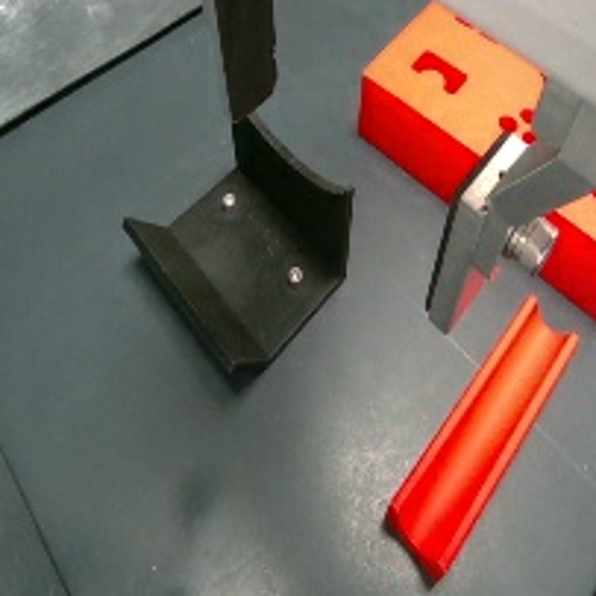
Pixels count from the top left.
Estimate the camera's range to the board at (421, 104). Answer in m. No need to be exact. Looks like 0.35 metres.
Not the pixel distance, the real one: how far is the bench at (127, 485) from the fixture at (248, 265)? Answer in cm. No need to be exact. Around 13 centimetres, point to point.
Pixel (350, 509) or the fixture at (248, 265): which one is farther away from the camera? The fixture at (248, 265) is the more distant one.
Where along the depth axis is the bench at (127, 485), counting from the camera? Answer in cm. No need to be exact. Looks like 28 centimetres.
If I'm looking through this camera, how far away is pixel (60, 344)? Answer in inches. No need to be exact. The depth is 13 inches.
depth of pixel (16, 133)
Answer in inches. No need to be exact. I'd say 16 inches.
